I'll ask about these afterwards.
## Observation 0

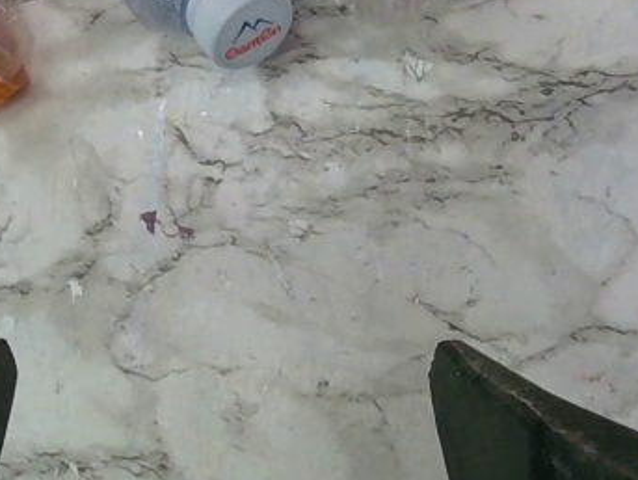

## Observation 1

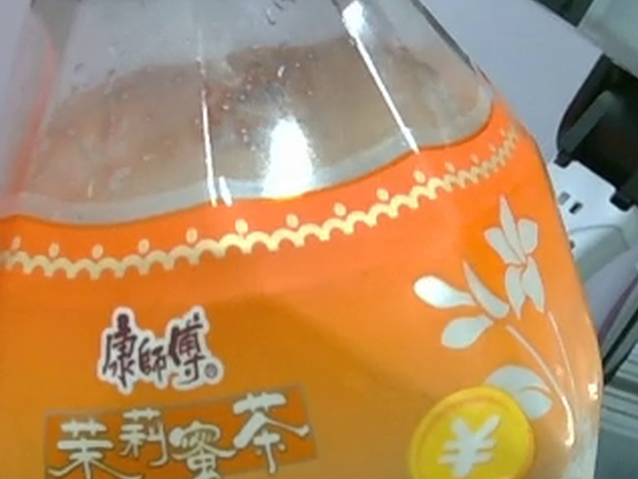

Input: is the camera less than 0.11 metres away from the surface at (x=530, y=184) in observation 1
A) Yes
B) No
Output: A) Yes
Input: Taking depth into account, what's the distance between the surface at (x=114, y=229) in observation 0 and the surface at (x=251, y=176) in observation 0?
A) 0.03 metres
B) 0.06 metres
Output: B) 0.06 metres
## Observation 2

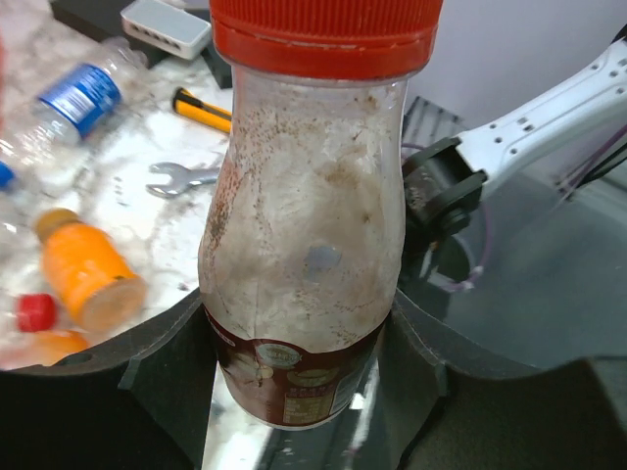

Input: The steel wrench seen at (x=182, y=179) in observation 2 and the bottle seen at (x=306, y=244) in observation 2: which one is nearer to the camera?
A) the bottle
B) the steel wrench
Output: A) the bottle
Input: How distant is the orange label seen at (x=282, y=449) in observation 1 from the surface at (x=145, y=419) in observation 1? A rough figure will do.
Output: 0.01 metres
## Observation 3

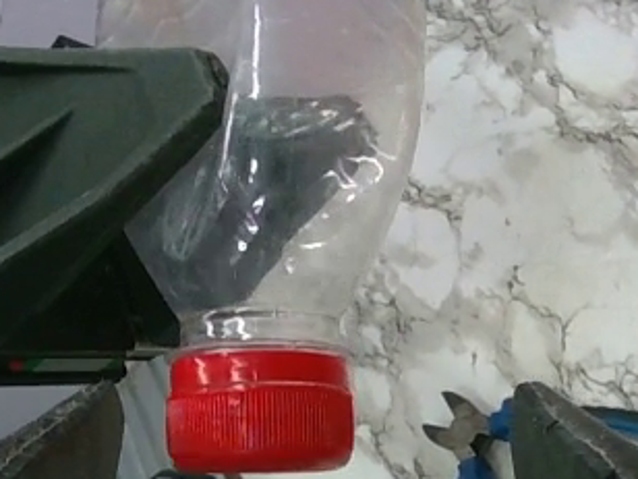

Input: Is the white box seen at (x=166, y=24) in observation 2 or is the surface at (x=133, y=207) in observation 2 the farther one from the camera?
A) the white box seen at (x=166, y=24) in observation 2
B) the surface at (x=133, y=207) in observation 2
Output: A) the white box seen at (x=166, y=24) in observation 2
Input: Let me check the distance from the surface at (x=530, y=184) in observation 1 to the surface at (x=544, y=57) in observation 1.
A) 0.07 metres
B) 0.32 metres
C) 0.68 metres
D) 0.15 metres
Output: C) 0.68 metres
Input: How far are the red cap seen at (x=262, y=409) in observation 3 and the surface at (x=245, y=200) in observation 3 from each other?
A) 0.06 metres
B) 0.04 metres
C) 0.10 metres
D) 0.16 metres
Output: B) 0.04 metres
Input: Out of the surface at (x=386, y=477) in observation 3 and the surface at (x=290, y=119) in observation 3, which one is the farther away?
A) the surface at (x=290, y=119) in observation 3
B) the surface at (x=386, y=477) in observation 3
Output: B) the surface at (x=386, y=477) in observation 3
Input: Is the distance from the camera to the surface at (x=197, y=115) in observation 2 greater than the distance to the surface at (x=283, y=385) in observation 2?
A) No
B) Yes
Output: B) Yes
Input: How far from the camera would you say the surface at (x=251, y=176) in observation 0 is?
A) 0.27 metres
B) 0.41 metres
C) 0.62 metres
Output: A) 0.27 metres
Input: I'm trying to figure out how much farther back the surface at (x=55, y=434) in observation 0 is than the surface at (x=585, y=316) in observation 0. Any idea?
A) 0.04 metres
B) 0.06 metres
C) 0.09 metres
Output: B) 0.06 metres
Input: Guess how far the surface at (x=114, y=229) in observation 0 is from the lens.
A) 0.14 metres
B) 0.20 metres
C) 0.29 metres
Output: C) 0.29 metres
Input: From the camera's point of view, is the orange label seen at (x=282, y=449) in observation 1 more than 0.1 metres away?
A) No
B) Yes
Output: A) No
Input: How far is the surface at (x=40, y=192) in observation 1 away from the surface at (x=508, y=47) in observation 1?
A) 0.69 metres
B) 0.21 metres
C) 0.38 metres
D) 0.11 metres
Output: A) 0.69 metres
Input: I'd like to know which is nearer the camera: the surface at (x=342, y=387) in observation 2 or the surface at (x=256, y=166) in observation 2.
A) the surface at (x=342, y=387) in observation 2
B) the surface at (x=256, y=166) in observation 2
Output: B) the surface at (x=256, y=166) in observation 2
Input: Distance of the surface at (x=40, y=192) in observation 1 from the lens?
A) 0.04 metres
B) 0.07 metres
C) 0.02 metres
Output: B) 0.07 metres
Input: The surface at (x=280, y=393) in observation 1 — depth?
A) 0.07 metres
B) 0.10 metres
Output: A) 0.07 metres
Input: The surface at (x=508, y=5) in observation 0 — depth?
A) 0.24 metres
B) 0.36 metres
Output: A) 0.24 metres
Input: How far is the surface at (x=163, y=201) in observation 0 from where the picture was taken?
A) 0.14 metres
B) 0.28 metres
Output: B) 0.28 metres
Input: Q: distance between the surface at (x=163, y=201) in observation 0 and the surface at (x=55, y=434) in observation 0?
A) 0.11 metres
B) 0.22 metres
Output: A) 0.11 metres
